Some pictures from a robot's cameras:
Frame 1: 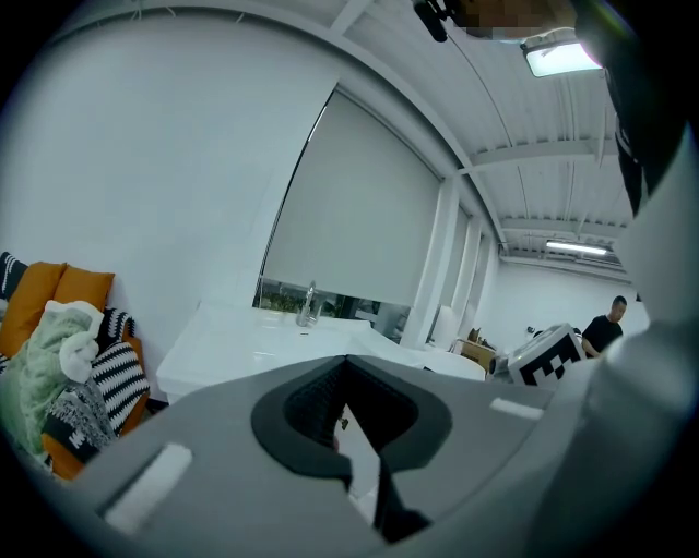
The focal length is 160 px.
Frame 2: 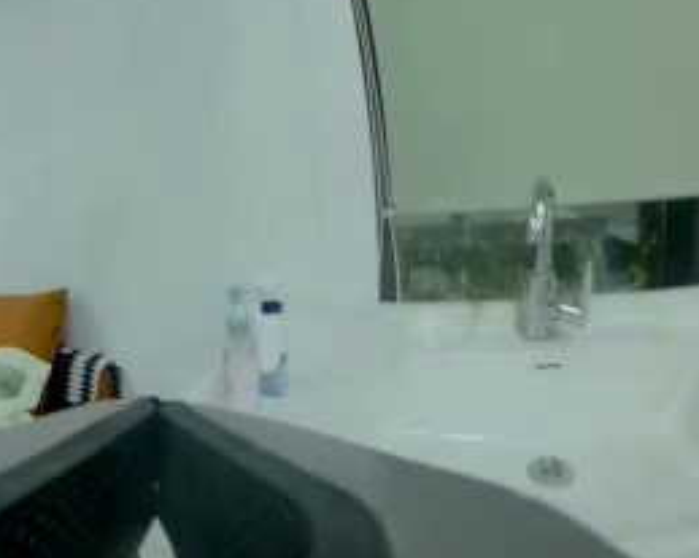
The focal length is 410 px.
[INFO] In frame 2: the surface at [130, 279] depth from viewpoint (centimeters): 81
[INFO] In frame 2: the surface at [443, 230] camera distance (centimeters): 90
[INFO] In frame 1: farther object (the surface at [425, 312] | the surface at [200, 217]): surface at [425, 312]
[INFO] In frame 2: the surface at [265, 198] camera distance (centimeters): 74
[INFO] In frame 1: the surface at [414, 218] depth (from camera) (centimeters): 155
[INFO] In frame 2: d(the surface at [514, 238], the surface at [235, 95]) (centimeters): 63
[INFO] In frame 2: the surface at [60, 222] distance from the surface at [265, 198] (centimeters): 52
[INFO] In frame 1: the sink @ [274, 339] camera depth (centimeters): 65
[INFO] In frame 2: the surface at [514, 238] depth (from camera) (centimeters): 90
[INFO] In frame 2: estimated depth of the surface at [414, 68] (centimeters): 81
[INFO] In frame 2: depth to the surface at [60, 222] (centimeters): 79
